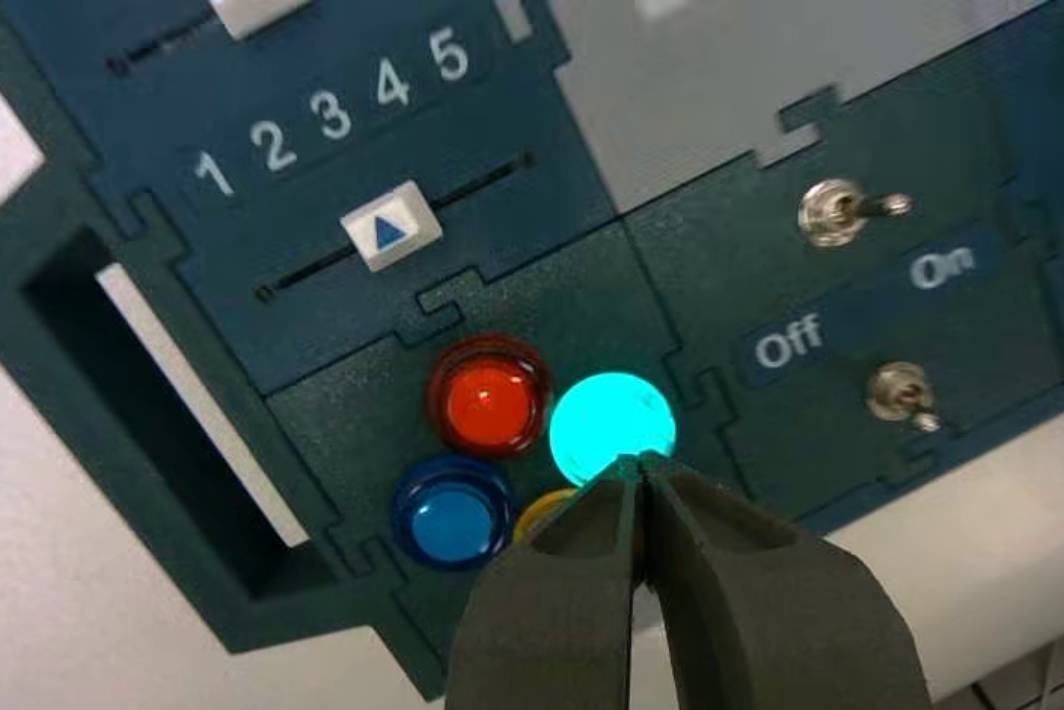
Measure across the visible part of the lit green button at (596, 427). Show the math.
Actual size ≈ 3.3 cm
Opposite edges: (549, 444), (667, 402)
Size in pixels = √((667 - 549)² + (444 - 402)²) = 125 px
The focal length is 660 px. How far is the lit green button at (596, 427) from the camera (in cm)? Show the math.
Depth = focal length × actual size / size in pixels = 660 × 3.3 / 125 = 17.4 cm
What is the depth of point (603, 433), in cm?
16.8
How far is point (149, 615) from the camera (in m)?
0.26
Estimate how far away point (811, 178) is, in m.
0.17
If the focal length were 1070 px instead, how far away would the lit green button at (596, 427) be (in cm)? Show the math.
Depth = focal length × actual size / size in pixels = 1070 × 3.3 / 125 = 28.2 cm
